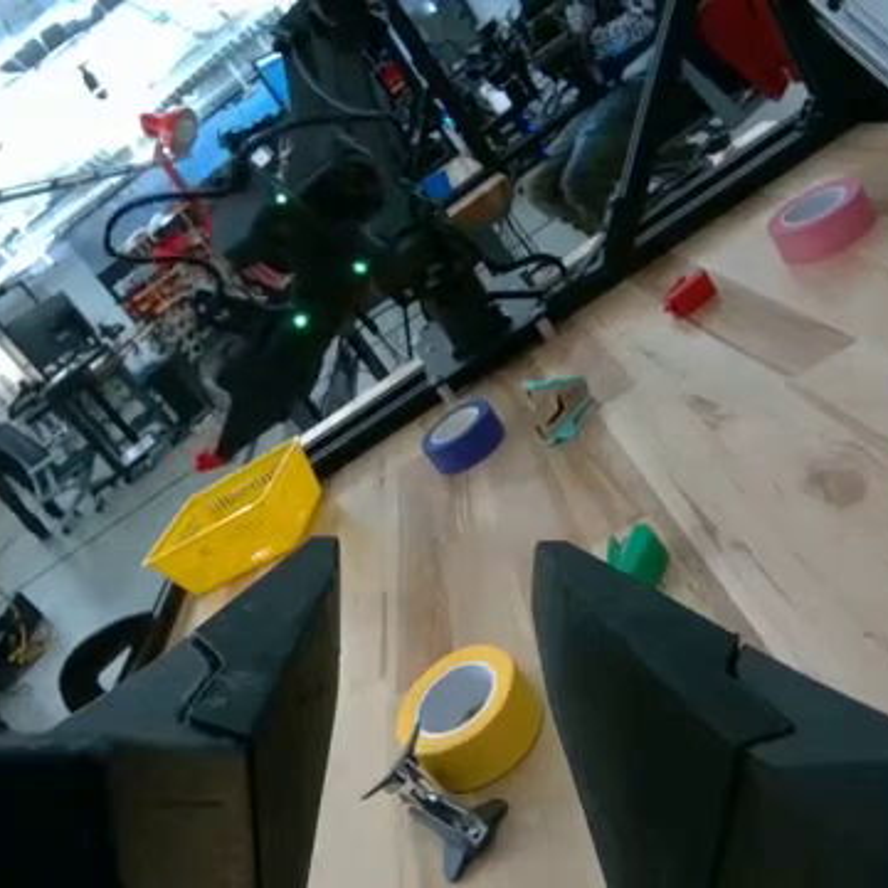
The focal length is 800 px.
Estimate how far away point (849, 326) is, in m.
0.44
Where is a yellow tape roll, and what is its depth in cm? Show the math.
Position in the image: (472, 701)
Endpoints: (423, 766), (517, 672)
Apparent size = √((517 - 423)² + (766 - 672)²) = 133 px
Actual size ≈ 5.6 cm
Distance from the camera = focal length · actual size / apparent size = 800 · 5.6 / 133 = 33.7 cm
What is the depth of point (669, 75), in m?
0.64
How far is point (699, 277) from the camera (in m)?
0.57
